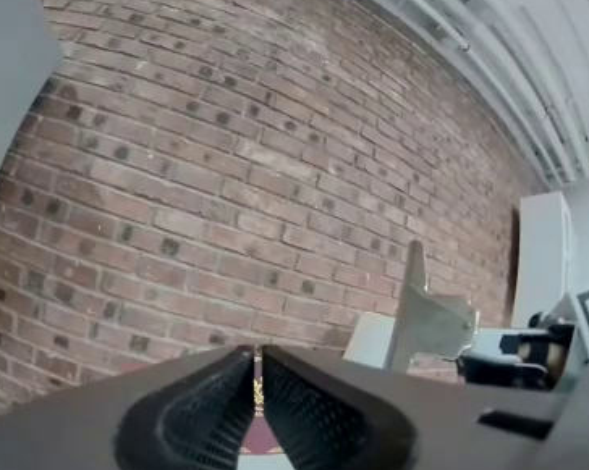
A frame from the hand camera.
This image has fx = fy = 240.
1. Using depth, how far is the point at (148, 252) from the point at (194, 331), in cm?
21.4 cm.
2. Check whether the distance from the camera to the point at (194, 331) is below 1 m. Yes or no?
Yes.
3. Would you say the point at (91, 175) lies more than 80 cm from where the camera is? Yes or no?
No.
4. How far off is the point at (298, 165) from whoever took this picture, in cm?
65.2 cm.
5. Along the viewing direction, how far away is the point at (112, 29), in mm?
430 mm.
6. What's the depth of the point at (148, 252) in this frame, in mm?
478 mm.
